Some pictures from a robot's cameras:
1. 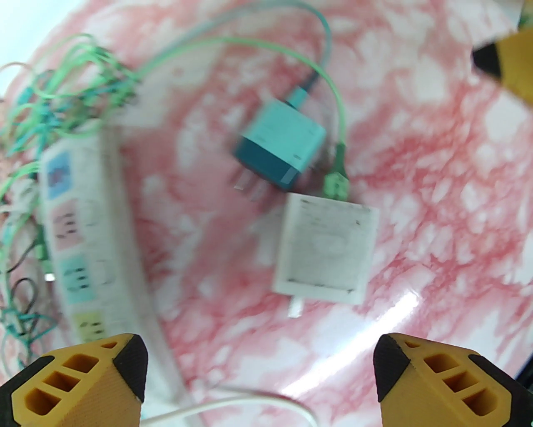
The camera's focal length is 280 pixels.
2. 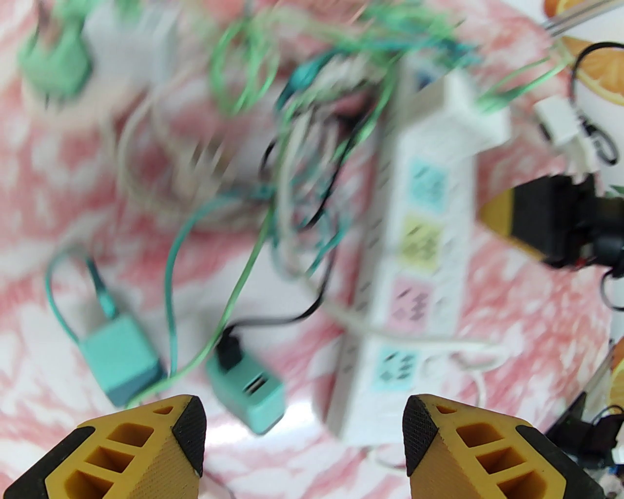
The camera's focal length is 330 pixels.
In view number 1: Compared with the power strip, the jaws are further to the right in the image.
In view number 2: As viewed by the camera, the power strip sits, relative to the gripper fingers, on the right.
